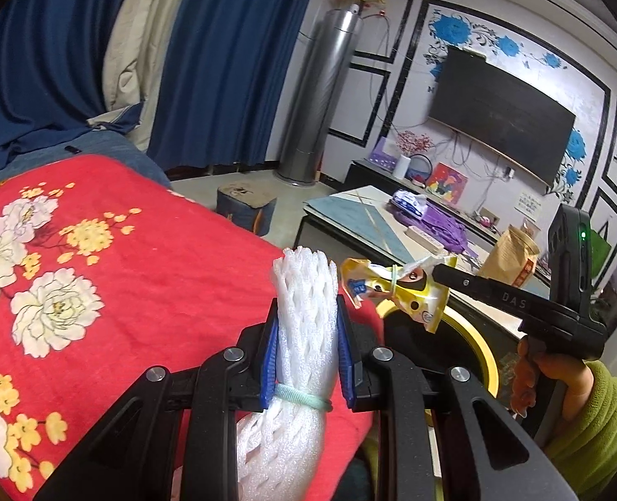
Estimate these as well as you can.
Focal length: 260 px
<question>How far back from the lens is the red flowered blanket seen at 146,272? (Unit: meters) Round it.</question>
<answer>0.23 m</answer>
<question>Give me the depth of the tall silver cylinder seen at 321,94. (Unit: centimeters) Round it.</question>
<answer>197 cm</answer>
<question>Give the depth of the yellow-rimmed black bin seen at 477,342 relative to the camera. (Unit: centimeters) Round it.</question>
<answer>39 cm</answer>
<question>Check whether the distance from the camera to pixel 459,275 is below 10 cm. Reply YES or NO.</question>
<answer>NO</answer>
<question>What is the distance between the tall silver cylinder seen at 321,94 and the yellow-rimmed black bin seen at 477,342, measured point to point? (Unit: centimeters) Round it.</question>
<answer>223 cm</answer>
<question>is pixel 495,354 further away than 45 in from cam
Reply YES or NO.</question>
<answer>NO</answer>
